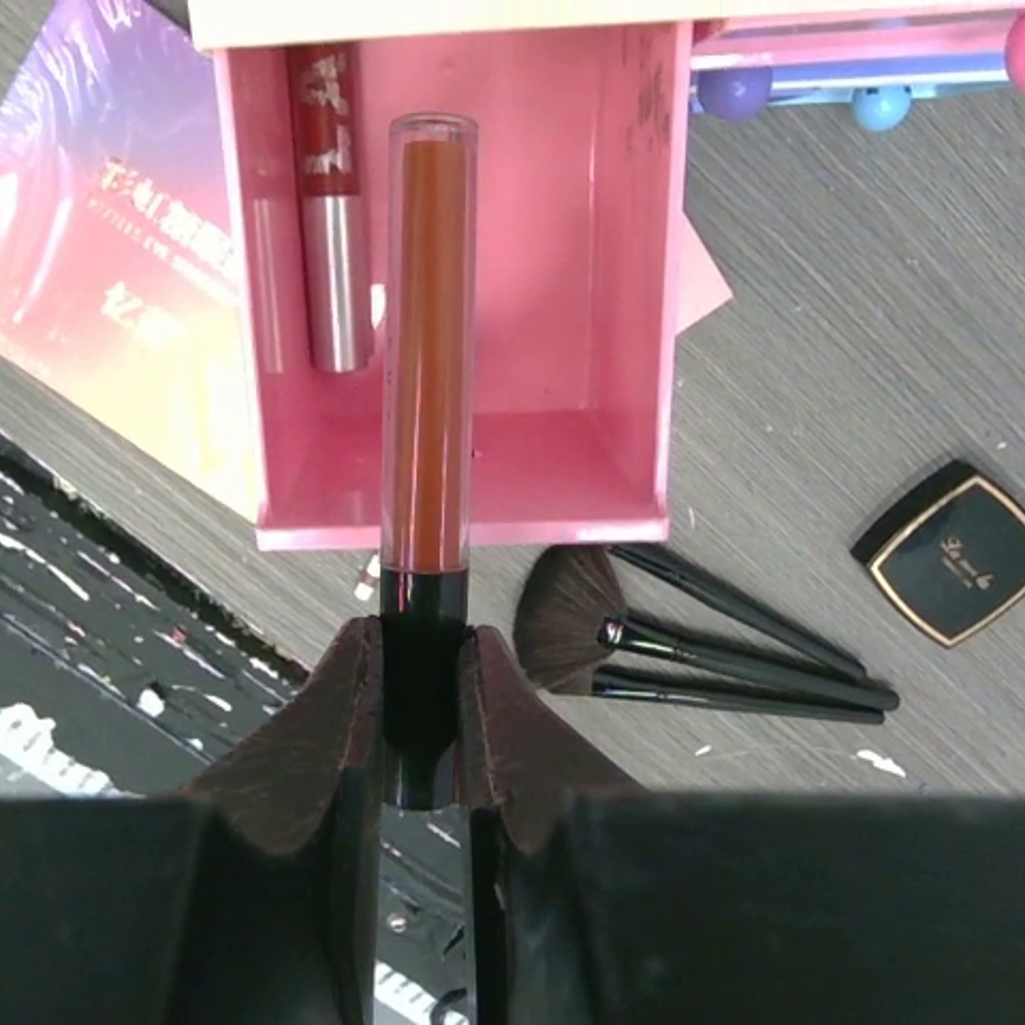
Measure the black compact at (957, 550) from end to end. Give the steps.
Real span: about 6.6 cm
Edges: (894, 606), (1015, 501)
Apparent span = sqrt((1015 - 894)^2 + (606 - 501)^2) = 160 px
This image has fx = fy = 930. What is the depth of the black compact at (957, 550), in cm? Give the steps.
Distance from the camera = focal length * real span / apparent span = 930 * 6.6 / 160 = 38.4 cm
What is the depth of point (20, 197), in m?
0.358
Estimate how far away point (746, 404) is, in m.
0.397
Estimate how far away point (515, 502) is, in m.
0.177
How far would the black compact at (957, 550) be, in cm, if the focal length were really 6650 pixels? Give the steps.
Distance from the camera = focal length * real span / apparent span = 6650 * 6.6 / 160 = 274.3 cm
